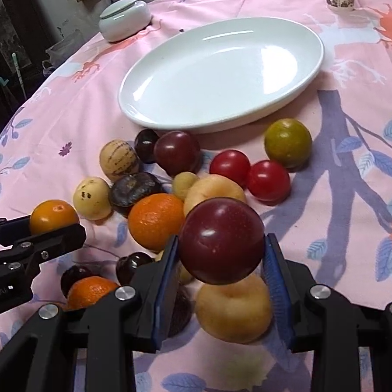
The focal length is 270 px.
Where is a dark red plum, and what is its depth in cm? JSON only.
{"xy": [222, 240], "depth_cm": 10.5}
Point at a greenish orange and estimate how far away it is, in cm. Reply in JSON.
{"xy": [288, 143], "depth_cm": 19.6}
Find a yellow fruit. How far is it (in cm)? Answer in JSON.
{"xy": [234, 310], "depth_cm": 13.1}
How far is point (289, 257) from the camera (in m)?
0.170
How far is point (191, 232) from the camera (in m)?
0.109
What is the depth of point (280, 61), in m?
0.311
